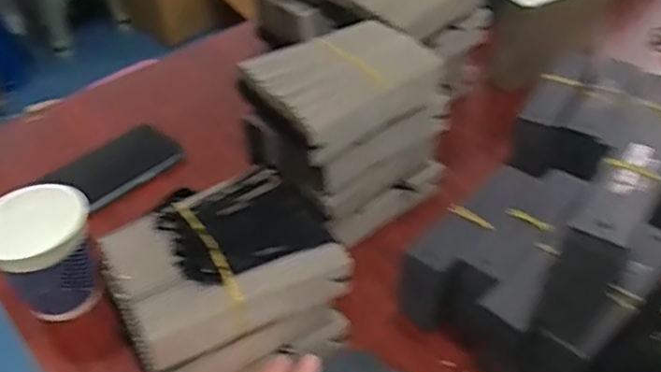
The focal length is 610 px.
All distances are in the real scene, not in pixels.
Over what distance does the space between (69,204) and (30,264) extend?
5.3 centimetres

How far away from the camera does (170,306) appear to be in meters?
0.351

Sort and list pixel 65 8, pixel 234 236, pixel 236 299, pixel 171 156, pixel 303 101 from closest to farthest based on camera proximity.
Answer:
1. pixel 236 299
2. pixel 234 236
3. pixel 303 101
4. pixel 171 156
5. pixel 65 8

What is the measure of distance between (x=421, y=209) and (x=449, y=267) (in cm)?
14.7

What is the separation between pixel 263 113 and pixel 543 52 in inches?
15.03

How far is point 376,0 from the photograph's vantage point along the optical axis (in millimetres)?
581

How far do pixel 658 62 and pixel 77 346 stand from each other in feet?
2.305

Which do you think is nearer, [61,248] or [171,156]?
[61,248]

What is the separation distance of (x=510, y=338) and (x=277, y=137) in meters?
0.220

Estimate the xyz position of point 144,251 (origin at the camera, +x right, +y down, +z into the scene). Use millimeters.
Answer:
(-115, 41, 375)

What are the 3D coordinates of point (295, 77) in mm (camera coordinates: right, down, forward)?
(-26, -81, 456)

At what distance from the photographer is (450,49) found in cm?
60.7

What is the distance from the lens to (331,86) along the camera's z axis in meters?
0.450

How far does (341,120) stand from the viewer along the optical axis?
16.90 inches

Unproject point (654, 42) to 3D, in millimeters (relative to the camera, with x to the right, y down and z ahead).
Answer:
(403, -178, 772)

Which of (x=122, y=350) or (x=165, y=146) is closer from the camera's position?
(x=122, y=350)

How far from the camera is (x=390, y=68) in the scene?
18.12 inches

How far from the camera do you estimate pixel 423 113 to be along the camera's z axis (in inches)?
19.59

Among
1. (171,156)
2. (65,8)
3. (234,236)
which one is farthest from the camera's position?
(65,8)

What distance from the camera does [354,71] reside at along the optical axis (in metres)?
0.460

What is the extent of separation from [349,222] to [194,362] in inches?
7.61

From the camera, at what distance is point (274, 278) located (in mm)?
366

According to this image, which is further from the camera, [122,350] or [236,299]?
[122,350]
